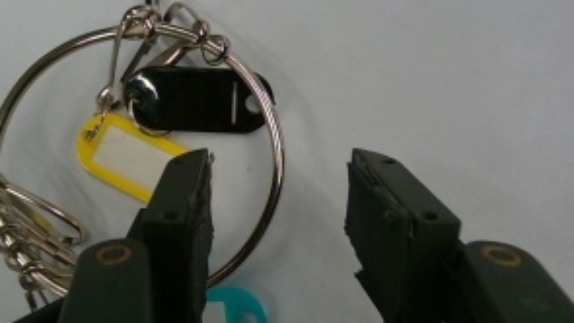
Whats the length of the black tag at pixel x=185, y=98
Answer in cm. Number only.
Answer: 3.8
For a two-finger grasp, how wide is the black tag at pixel x=185, y=98? Answer in cm. Number only.
Answer: 2.1
What's the distance between the black tag at pixel x=185, y=98 and the yellow tag at pixel x=125, y=156? Answer in cm. Number only.
Answer: 2.9
